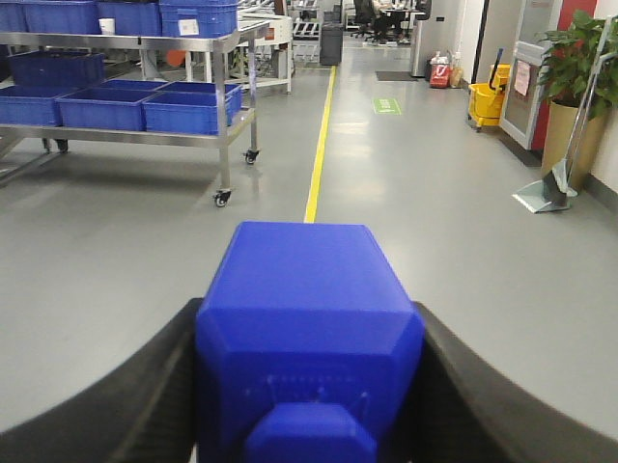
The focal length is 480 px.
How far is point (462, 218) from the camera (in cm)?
257.2
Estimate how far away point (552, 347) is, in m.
1.667
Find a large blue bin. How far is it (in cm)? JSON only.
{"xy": [307, 317], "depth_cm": 9.6}
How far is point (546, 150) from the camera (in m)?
2.948
